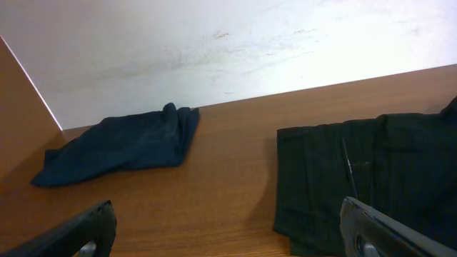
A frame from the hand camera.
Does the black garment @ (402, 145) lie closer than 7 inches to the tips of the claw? No
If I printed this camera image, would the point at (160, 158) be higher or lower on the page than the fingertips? The point at (160, 158) is higher in the camera image.
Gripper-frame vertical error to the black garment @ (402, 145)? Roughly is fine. For the arm to point straight at the black garment @ (402, 145), its up/down shift in the end effector's frame is 4 inches down.
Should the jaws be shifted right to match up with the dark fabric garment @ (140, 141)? No
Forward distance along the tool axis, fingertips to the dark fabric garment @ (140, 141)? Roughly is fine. Estimated 13 inches.
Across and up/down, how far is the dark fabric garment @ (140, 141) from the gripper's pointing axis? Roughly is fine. You'd move 7 inches to the left and 6 inches down.
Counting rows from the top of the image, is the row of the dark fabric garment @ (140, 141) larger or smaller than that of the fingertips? The row number is smaller for the dark fabric garment @ (140, 141).
